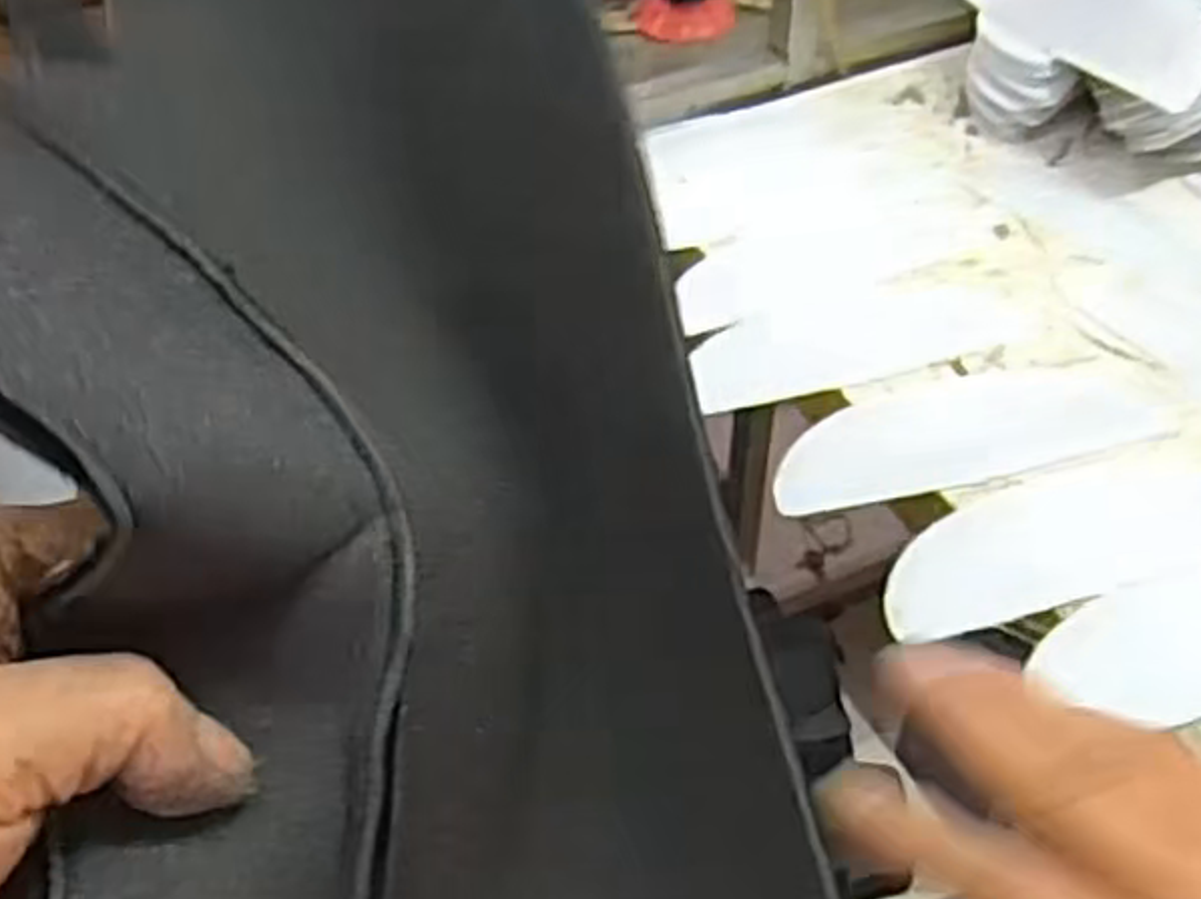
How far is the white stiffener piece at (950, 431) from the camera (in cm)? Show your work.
Endpoints: (772, 485), (1167, 405)
True size ≈ 19.5 cm
Size in the image = √((1167 − 772)² + (485 − 405)²) = 403 px
Focal length ≈ 1290 px
Depth = focal length × true size / size in the image = 1290 × 19.5 / 403 = 62.4 cm
